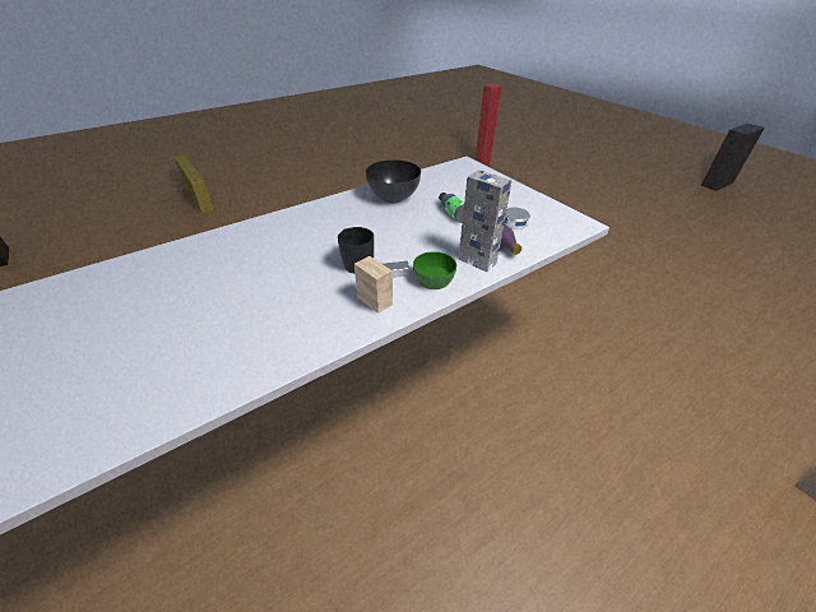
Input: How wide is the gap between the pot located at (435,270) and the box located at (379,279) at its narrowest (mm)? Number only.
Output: 92
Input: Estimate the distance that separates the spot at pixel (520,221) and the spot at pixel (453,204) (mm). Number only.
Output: 217
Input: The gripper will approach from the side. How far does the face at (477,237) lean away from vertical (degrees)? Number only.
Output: 0
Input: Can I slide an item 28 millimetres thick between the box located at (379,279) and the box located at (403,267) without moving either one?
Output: yep
